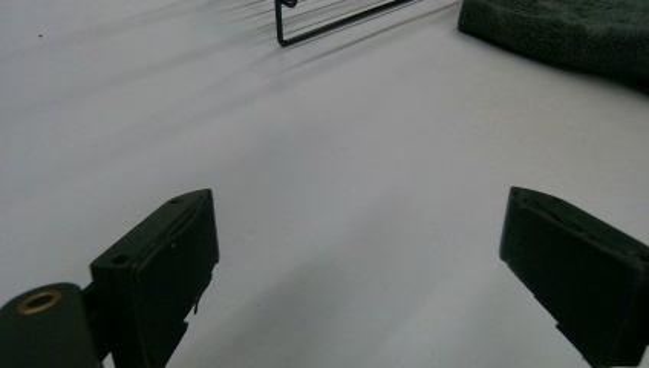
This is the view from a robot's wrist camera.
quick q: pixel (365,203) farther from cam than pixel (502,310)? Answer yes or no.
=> Yes.
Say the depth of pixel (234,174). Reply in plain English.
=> From the viewpoint of this photo, pixel (234,174) is 6.9 inches away.
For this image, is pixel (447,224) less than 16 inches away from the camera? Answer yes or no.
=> Yes.
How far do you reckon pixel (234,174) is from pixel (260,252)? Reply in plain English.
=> The 3D distance between pixel (234,174) and pixel (260,252) comes to 1.9 inches.
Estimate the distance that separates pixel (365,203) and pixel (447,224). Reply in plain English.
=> The 3D distance between pixel (365,203) and pixel (447,224) comes to 1.7 inches.
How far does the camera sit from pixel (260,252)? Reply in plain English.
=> The depth of pixel (260,252) is 5.9 inches.
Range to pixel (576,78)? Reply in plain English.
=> In this image, the depth of pixel (576,78) is roughly 9.7 inches.
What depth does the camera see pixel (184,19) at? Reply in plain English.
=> The z-distance from the camera to pixel (184,19) is 10.3 inches.
